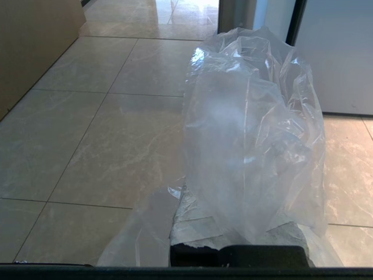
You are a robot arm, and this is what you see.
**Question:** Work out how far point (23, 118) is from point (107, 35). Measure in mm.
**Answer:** Somewhere around 871 mm.

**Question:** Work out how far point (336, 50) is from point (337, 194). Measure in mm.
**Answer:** Somewhere around 527 mm.

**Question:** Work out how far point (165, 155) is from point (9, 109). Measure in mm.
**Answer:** Somewhere around 773 mm.

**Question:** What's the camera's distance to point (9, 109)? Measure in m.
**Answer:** It's roughly 1.181 m from the lens.

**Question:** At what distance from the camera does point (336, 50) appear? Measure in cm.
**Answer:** That's 88.9 cm.

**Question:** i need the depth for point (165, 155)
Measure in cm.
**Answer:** It's about 97.9 cm away.

